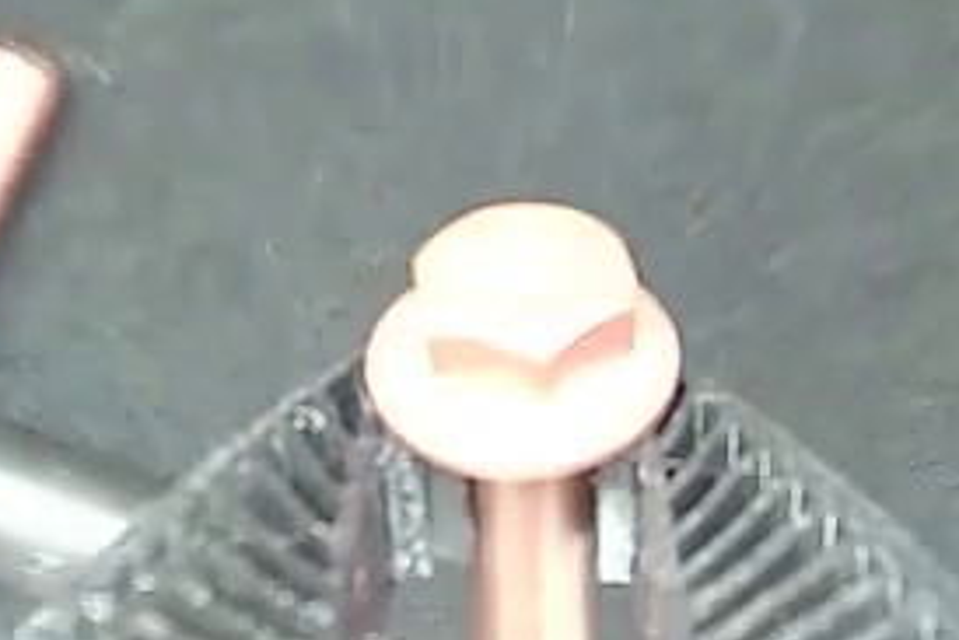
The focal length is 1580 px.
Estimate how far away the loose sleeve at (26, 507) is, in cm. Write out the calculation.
Real size: about 1.8 cm
Opposite edges: (1, 585), (48, 442)
Size in pixels = sqrt((48 - 1)^2 + (585 - 442)^2) = 151 px
Distance = focal length * real size / size in pixels = 1580 * 1.8 / 151 = 18.8 cm
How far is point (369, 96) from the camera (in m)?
0.197
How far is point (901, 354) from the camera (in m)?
0.217
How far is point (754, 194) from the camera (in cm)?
20.8
